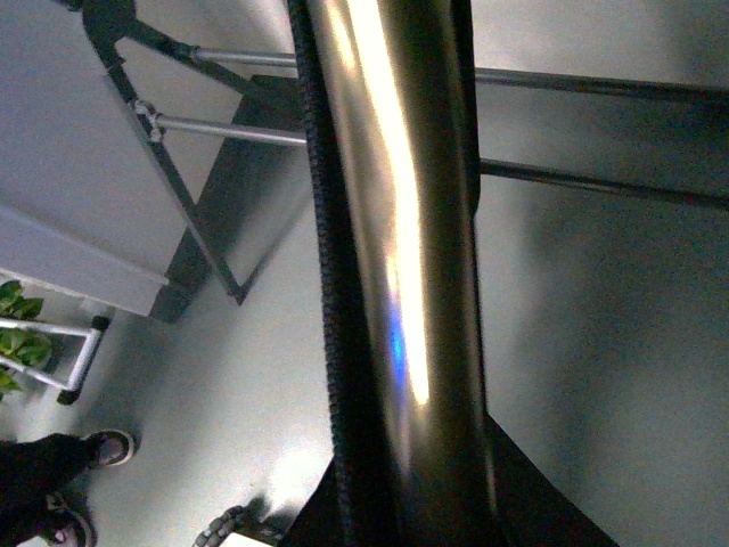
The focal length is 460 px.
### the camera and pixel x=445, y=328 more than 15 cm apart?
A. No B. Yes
A

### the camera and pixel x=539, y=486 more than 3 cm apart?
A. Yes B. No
A

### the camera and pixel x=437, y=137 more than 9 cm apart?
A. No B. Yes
A

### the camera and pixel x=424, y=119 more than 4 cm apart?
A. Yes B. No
A

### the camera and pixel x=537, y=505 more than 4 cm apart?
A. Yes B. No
A

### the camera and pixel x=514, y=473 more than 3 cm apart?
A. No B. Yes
B

